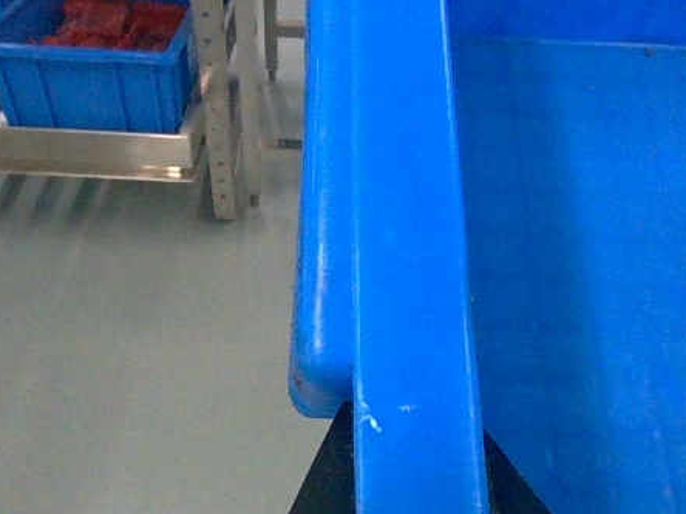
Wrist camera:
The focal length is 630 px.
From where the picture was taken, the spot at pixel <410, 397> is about 7.3 cm away.
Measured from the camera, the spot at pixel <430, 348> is 7.5 cm away.
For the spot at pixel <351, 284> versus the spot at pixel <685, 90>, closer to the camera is the spot at pixel <351, 284>.
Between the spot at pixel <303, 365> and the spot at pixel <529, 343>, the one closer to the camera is the spot at pixel <303, 365>.
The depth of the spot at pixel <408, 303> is 7.7 cm.
